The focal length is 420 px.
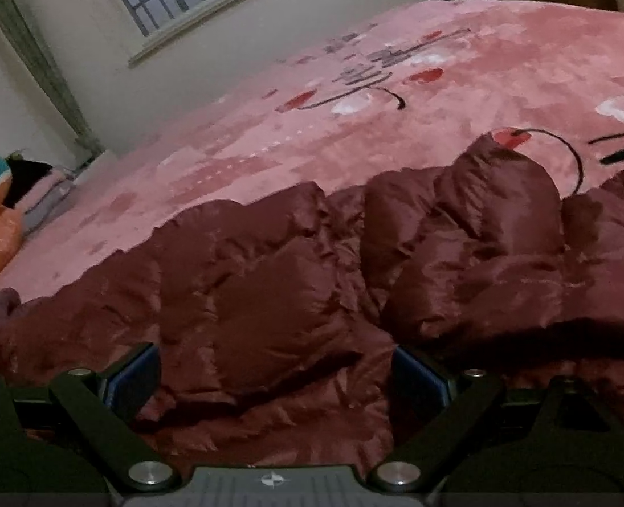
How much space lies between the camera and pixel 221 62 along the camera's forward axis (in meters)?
2.098

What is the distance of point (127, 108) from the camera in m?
2.201

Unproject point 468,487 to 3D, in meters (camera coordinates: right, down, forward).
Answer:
(0.023, 0.035, 0.053)

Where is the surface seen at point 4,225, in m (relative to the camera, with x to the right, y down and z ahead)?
(-1.001, -0.093, 1.106)

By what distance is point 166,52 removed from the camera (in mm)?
2059

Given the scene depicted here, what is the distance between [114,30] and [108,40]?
0.230 feet

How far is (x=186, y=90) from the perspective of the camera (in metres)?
2.168

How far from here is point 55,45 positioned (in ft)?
6.516

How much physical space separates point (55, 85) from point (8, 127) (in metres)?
0.387

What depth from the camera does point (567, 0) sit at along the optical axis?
105.4cm

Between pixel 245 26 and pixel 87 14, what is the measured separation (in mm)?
984

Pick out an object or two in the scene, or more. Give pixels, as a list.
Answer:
- dark red quilted puffer jacket (471, 257)
- pink patterned bed cover (414, 114)

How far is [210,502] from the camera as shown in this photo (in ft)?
0.168

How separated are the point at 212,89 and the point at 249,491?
237.5cm

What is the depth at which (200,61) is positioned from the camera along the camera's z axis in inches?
82.39
